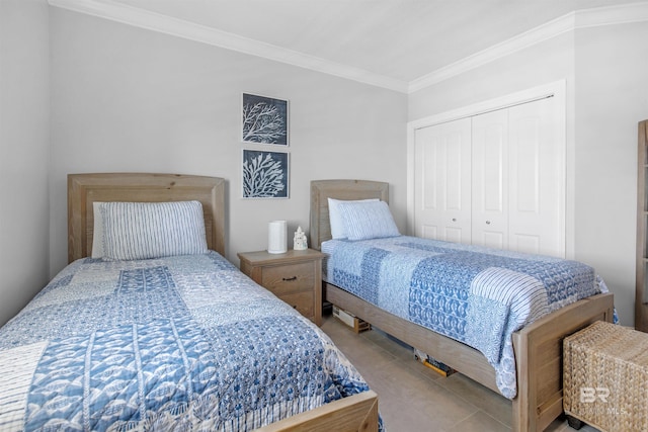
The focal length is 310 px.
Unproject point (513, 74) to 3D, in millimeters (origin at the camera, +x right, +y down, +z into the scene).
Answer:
(1694, -1265, 2773)

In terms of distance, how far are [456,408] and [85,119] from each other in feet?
9.70

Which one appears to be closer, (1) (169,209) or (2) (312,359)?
(2) (312,359)

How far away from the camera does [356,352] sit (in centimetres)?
228

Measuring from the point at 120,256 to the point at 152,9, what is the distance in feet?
5.88

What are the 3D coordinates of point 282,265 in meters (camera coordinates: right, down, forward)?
(-0.33, 0.40, 2.48)

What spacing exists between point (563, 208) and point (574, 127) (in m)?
0.63

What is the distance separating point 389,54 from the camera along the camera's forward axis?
9.70 feet

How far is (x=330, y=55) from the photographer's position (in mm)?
2975

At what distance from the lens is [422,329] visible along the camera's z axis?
1871 mm

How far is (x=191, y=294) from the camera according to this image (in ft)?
4.04

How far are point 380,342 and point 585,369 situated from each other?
1295 millimetres

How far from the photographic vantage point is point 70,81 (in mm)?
2100

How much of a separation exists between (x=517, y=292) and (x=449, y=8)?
202 centimetres

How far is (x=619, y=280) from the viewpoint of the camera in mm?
2311

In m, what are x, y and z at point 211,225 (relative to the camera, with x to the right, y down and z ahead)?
(-0.91, 0.07, 2.50)

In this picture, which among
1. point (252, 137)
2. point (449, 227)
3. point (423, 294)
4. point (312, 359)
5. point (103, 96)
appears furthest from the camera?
point (449, 227)

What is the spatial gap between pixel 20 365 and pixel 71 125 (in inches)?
77.6

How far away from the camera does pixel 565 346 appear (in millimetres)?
1516

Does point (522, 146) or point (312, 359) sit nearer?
point (312, 359)

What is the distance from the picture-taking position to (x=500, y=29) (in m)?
2.57

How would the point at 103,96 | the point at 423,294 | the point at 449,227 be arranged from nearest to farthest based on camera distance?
the point at 423,294
the point at 103,96
the point at 449,227

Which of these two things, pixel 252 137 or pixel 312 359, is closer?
pixel 312 359
